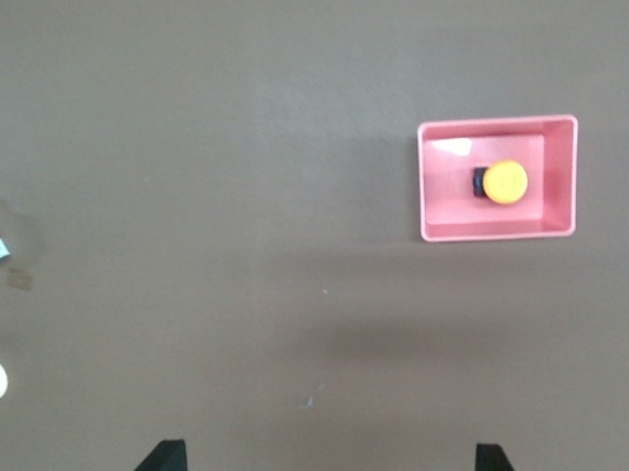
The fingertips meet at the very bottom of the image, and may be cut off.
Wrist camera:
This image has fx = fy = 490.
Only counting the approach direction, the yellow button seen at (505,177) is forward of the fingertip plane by 296 millimetres.
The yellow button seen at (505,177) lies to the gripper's right.
